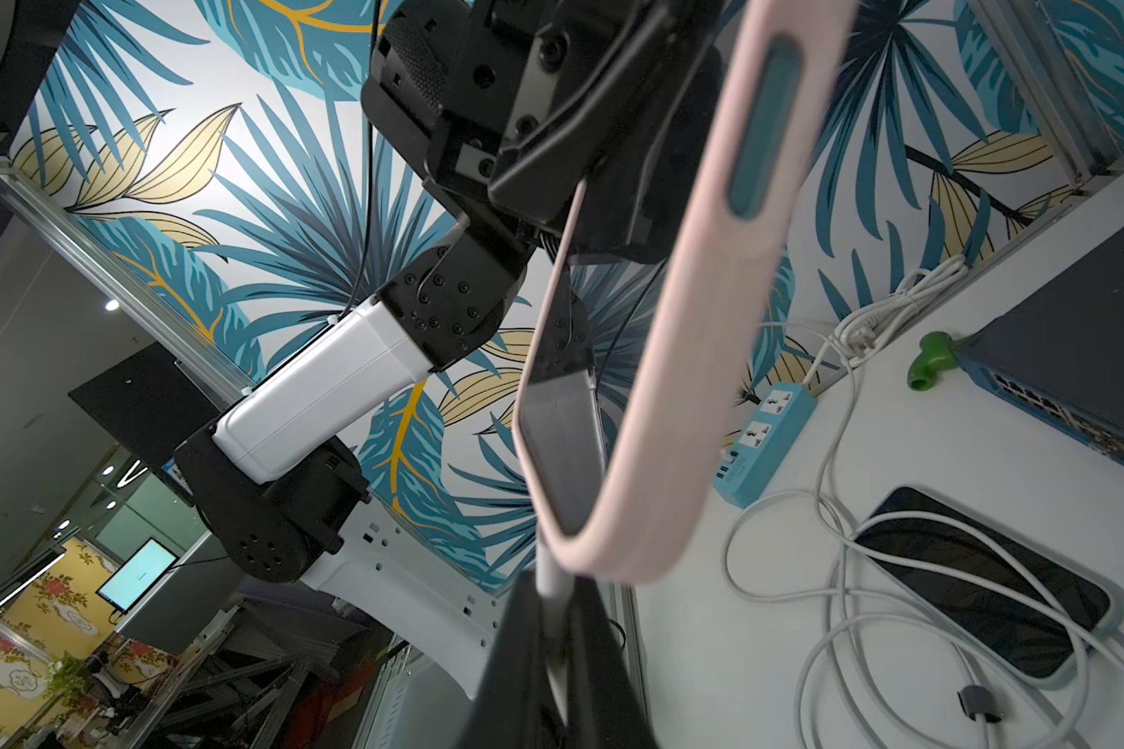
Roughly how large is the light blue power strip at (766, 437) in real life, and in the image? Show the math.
Actual span ≈ 16.1 cm
Edges: (726, 499), (801, 386)
Span in pixels = √((801 − 726)² + (499 − 386)²) = 136 px
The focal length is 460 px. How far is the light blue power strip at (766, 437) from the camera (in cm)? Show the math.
Distance = focal length × actual span ÷ span in pixels = 460 × 16.1 ÷ 136 = 54.5 cm
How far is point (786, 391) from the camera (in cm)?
58.3
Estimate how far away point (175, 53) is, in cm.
56.2
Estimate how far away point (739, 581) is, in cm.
48.4
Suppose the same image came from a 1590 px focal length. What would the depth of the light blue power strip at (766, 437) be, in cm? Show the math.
Distance = focal length × actual span ÷ span in pixels = 1590 × 16.1 ÷ 136 = 188.2 cm
